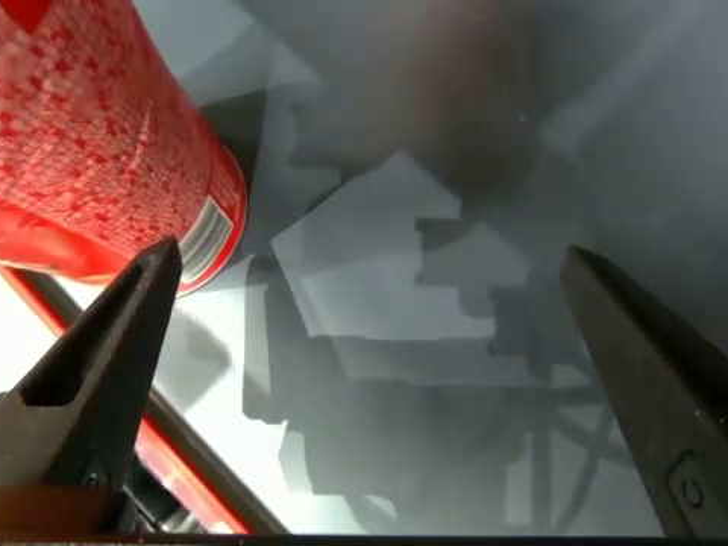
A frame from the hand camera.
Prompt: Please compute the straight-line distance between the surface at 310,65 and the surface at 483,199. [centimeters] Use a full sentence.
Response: The vector from the surface at 310,65 to the surface at 483,199 has a length of 8.9 cm.

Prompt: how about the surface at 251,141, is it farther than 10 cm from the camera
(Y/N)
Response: Y

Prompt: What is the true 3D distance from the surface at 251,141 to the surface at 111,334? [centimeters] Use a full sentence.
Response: The distance separating the surface at 251,141 and the surface at 111,334 is roughly 12.8 cm.

